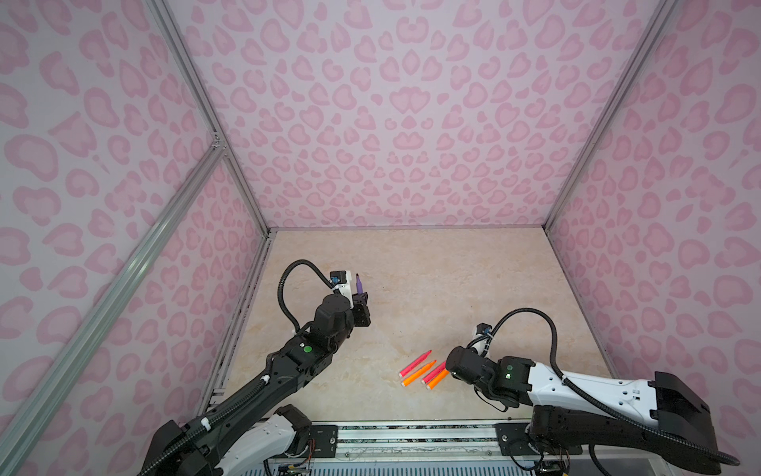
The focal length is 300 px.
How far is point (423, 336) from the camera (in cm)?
93.5
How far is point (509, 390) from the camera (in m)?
0.56
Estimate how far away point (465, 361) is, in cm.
60.2
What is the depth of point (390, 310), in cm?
99.6
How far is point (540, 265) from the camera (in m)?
1.11
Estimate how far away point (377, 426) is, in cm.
78.1
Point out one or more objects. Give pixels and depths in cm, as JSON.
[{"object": "aluminium base rail", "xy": [377, 449], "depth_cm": 73.9}]
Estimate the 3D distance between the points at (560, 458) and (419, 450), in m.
0.34
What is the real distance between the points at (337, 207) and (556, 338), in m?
0.88
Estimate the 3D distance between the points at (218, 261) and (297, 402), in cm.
51.5
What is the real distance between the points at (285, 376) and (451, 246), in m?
0.82
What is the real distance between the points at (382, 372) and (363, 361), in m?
0.07
